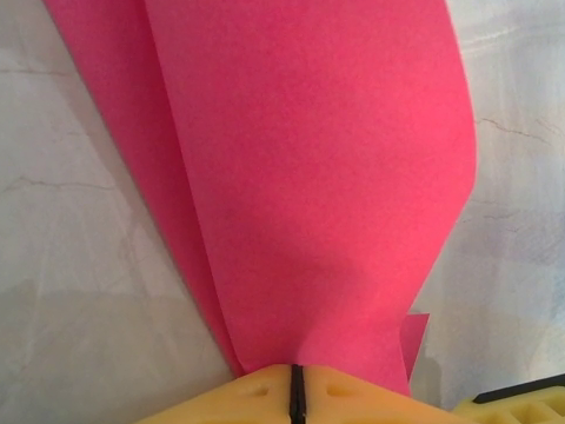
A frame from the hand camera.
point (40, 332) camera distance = 0.07 meters
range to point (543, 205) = 0.19 meters
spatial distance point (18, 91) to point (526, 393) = 0.15 meters
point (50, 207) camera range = 0.06 meters
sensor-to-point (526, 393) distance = 0.13 meters
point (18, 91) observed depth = 0.06 meters
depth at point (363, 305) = 0.10 meters
